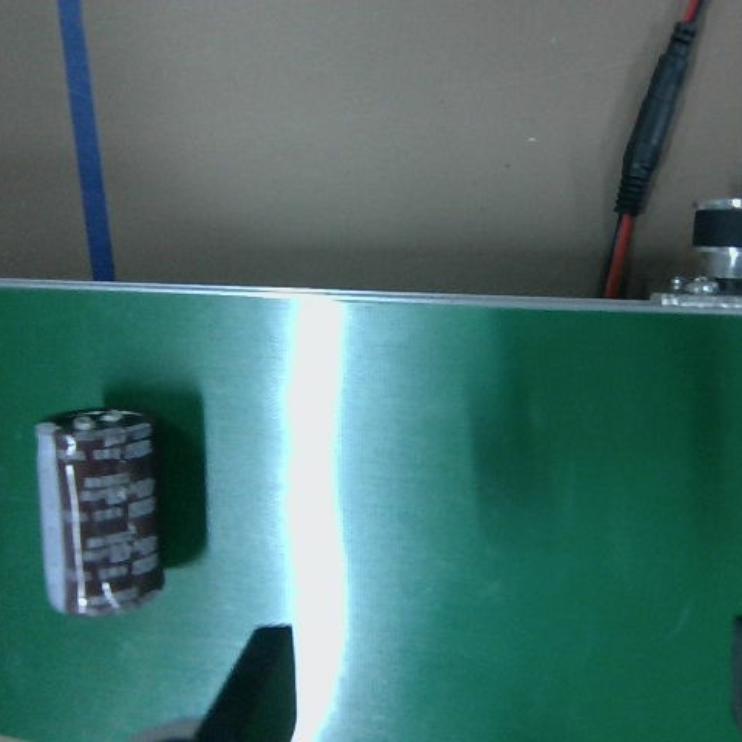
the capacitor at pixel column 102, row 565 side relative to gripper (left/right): left
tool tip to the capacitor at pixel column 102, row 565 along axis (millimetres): 35
